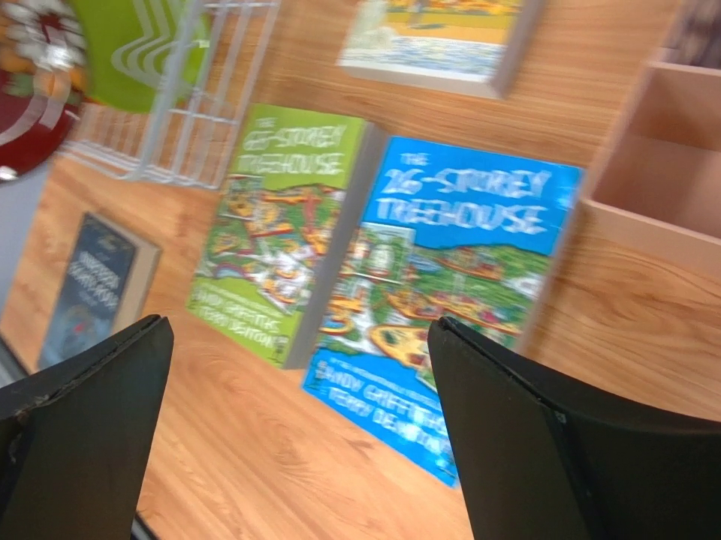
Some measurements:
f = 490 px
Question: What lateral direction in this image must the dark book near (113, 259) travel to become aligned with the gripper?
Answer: right

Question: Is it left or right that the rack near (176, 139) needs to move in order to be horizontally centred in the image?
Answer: right

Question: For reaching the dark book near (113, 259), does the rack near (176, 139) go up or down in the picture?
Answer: down

